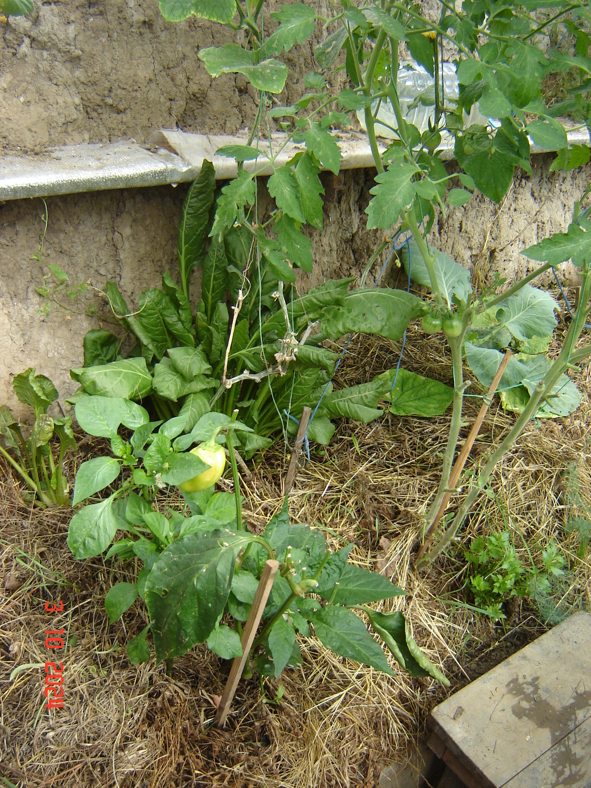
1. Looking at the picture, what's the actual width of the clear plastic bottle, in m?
0.11 m
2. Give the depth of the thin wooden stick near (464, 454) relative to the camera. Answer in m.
1.05 m
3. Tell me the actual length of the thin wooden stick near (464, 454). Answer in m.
0.33 m
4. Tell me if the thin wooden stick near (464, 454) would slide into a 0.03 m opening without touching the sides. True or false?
true
